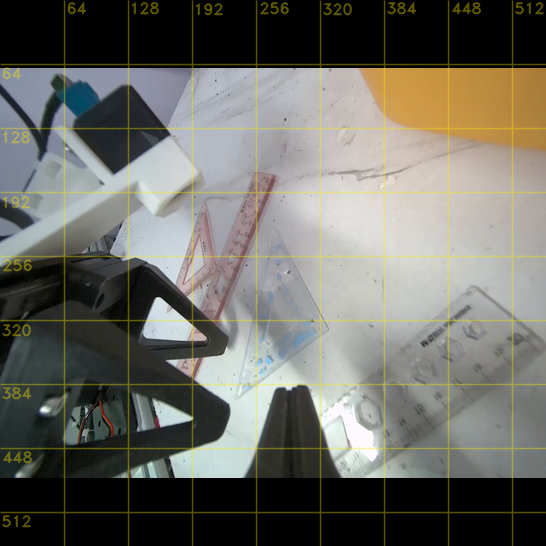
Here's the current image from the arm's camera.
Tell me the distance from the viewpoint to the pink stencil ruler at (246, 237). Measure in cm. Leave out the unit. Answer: 20.7
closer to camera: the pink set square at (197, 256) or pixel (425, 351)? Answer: pixel (425, 351)
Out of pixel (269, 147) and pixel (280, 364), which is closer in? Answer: pixel (280, 364)
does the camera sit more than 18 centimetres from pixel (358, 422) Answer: No.
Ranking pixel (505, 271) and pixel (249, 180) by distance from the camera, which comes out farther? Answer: pixel (249, 180)
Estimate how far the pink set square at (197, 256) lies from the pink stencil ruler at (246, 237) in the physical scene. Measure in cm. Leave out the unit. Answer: 7.4
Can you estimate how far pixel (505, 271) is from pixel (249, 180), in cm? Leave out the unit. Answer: 19.7
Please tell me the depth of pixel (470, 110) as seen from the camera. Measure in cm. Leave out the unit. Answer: 9.3
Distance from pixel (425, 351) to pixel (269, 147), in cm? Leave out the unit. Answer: 19.7
